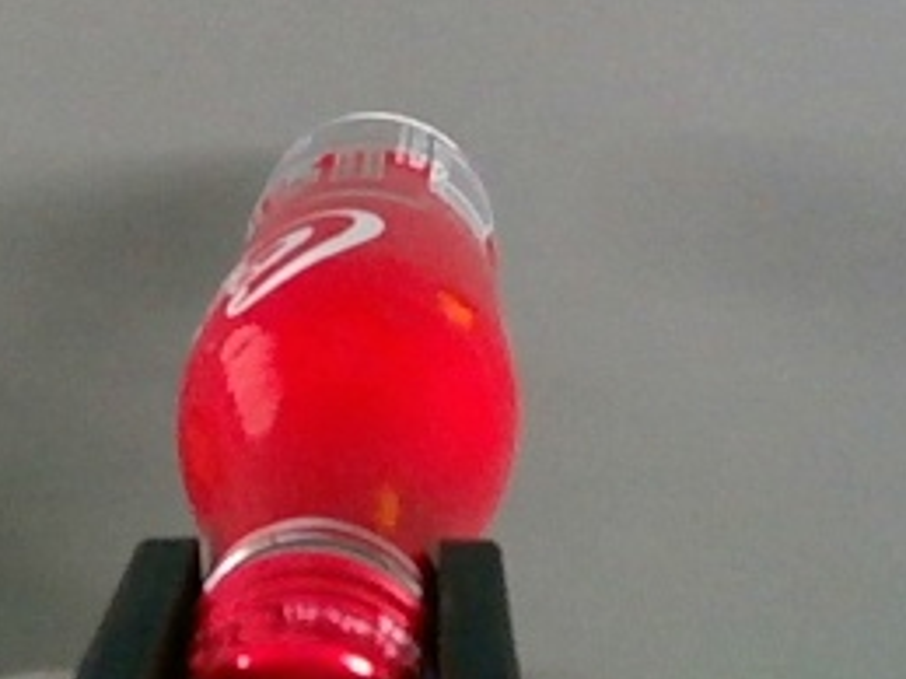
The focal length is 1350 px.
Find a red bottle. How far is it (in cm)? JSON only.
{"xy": [348, 383], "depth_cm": 17.4}
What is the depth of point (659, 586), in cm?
51.0
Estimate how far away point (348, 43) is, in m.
0.45
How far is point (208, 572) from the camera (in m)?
0.15
